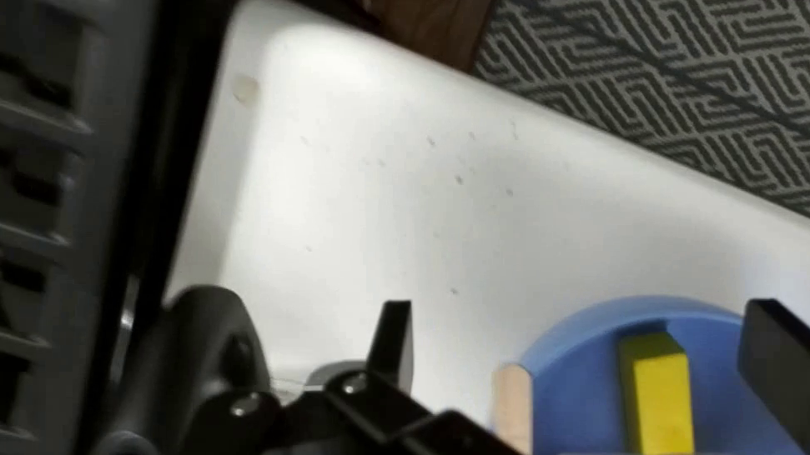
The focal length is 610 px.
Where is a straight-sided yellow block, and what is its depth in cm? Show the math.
Pixel: (664, 405)
Edges: (621, 398), (690, 393)
Apparent size = √((690 − 621)² + (398 − 393)²) = 69 px
True size ≈ 3.5 cm
Distance = focal length × true size / apparent size = 610 × 3.5 / 69 = 30.9 cm
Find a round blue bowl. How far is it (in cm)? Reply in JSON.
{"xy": [635, 310], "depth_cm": 30.8}
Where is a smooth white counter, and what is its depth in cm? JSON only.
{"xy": [444, 195], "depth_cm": 30.1}
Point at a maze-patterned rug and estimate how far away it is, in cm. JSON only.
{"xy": [726, 70], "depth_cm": 119.4}
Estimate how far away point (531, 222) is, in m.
0.306
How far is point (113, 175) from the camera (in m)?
0.264
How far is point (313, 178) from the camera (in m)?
0.298
